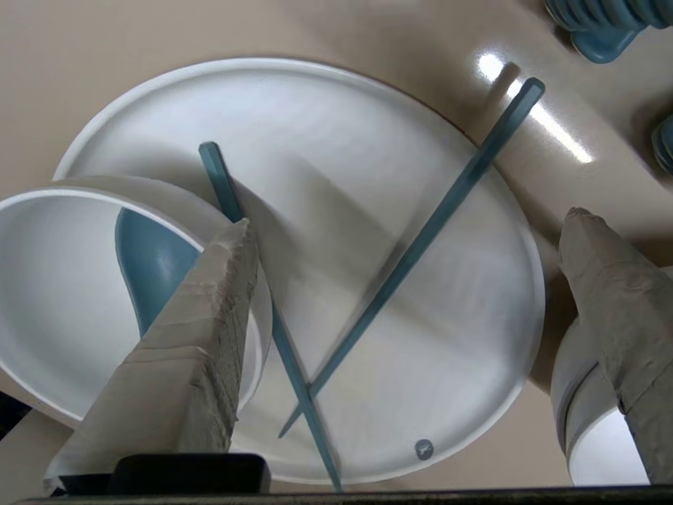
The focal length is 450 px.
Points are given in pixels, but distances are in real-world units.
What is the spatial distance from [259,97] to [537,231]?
0.135 metres

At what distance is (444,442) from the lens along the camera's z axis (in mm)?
252

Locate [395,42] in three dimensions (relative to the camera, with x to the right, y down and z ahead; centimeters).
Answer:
(2.3, -8.1, 17.3)

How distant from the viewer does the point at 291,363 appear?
248 mm

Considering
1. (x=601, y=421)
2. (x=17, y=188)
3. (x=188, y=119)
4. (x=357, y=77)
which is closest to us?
(x=601, y=421)

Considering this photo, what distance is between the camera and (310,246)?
0.216m

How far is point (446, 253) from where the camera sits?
0.203 meters

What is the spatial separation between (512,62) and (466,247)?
3.08 inches

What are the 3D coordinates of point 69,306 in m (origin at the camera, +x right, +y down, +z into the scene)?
(-0.121, 0.024, 0.216)

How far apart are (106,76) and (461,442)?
0.250 m

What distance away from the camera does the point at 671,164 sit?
6.16 inches

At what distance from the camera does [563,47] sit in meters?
0.164

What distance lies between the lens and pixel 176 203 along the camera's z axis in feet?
0.549

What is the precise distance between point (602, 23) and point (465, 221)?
0.096 m

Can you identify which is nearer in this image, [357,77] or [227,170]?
[357,77]

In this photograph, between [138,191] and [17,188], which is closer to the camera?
[138,191]

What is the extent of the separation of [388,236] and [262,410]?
0.139 m

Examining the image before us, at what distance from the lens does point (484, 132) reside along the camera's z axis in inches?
7.23

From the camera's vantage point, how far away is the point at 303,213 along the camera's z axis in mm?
210

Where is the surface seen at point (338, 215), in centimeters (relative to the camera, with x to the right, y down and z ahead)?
(0.1, -1.7, 20.6)

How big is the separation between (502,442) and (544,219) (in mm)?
143

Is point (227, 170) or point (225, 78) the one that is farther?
point (227, 170)

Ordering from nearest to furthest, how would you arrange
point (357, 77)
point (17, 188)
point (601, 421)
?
point (601, 421) < point (357, 77) < point (17, 188)
